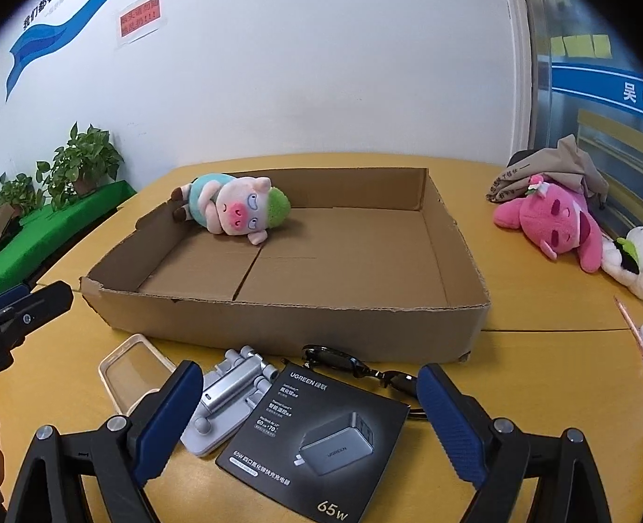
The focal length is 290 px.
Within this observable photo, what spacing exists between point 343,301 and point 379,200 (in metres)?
0.247

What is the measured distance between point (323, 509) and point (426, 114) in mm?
999

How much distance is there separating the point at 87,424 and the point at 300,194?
48.3cm

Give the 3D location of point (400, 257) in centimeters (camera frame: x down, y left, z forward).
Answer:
(-0.6, -10.9, 38.5)

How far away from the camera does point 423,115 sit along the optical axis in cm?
81.9

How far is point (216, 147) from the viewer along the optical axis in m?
0.995

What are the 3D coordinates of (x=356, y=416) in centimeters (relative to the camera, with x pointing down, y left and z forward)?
(10.2, -2.4, 17.0)

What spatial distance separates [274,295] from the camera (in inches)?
13.27

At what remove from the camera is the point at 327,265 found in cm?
38.1

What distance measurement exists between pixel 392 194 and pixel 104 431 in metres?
0.500

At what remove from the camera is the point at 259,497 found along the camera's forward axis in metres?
0.153

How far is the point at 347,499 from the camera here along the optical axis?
0.123 m

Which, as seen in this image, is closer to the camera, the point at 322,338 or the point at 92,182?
the point at 322,338

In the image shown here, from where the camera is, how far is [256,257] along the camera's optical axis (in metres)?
0.410

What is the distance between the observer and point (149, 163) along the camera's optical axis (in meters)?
1.056

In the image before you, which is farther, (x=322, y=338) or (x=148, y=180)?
(x=148, y=180)

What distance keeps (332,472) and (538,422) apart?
0.633 ft

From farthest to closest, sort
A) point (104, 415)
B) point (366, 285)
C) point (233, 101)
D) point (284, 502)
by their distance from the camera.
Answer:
point (233, 101) > point (366, 285) > point (104, 415) > point (284, 502)

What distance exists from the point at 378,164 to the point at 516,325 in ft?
2.073

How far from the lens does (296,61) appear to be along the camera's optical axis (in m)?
0.793

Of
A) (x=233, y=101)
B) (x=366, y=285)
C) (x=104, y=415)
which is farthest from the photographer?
(x=233, y=101)

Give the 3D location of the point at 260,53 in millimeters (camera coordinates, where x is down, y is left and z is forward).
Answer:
(-723, 200, 786)

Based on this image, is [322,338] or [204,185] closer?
[322,338]
